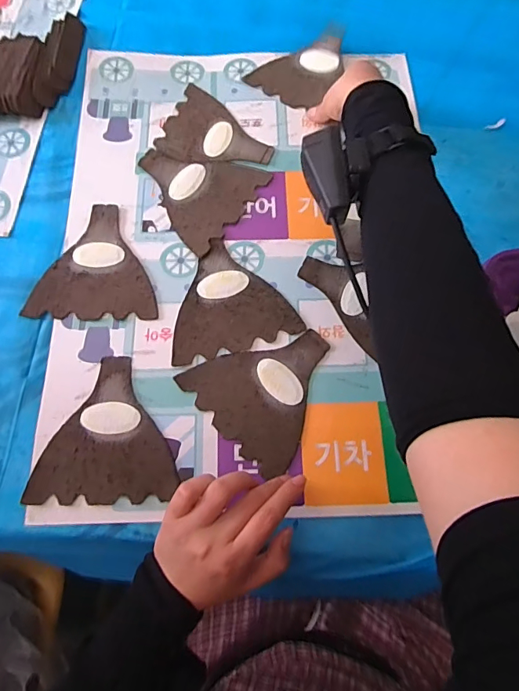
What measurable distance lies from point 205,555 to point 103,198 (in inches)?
14.31

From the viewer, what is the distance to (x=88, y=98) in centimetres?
50.3

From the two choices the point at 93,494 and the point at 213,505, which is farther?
the point at 93,494

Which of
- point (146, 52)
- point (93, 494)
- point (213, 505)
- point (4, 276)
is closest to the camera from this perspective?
point (213, 505)

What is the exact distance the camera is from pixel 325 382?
0.397 m

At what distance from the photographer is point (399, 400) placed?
0.891ft

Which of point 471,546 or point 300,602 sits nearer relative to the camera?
point 471,546

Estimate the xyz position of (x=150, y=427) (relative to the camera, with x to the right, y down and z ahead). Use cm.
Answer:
(-9.4, 7.1, 37.8)

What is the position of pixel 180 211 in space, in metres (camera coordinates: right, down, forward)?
(-0.082, -0.141, 0.455)

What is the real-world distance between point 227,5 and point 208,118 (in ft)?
0.640

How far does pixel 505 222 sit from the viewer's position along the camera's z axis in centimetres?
45.7

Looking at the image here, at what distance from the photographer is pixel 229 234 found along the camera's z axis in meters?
0.448

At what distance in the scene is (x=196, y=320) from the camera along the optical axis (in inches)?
16.35

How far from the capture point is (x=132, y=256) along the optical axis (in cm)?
43.9

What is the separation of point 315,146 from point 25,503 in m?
0.370

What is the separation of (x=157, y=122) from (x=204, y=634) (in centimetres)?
57.7

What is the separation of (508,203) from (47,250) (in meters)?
0.483

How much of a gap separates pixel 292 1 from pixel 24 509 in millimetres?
660

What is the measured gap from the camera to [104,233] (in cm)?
44.7

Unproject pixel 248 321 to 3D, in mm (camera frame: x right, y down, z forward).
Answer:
(-11, -23, 415)

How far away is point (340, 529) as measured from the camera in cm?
36.0

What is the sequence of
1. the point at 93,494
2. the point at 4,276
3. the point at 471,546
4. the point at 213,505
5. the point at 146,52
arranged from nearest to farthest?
the point at 471,546 → the point at 213,505 → the point at 93,494 → the point at 4,276 → the point at 146,52

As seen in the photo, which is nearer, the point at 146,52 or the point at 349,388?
the point at 349,388
